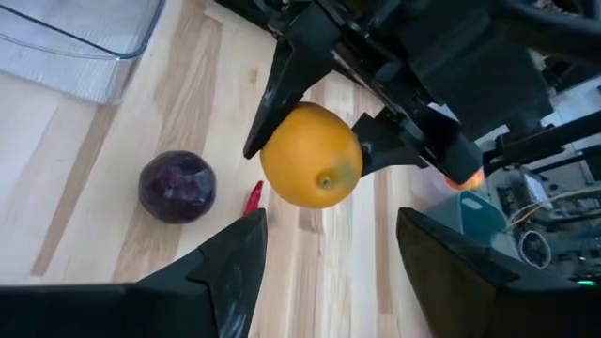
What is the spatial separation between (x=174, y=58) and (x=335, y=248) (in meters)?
0.304

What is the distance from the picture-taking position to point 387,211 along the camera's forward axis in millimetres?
476

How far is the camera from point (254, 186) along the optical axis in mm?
359

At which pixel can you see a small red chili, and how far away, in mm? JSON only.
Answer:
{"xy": [254, 196], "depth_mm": 343}

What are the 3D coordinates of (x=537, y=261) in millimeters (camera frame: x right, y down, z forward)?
(1868, 731, 2432)

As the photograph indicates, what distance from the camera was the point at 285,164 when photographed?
0.158 m

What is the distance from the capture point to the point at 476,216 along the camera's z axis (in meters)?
0.531

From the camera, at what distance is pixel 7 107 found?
0.252 metres

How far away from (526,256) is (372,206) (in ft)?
8.684

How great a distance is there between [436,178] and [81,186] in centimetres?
55.0

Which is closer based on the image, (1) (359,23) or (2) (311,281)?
(1) (359,23)

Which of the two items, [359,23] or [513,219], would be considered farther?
[513,219]

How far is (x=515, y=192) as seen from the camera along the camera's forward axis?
2.736m

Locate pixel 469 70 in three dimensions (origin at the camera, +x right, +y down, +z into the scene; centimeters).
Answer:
(6.2, -3.8, 11.5)

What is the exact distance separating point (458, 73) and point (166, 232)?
27.3 centimetres

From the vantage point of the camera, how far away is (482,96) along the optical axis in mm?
120

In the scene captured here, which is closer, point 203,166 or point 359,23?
point 359,23

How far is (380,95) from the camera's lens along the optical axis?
0.185 metres
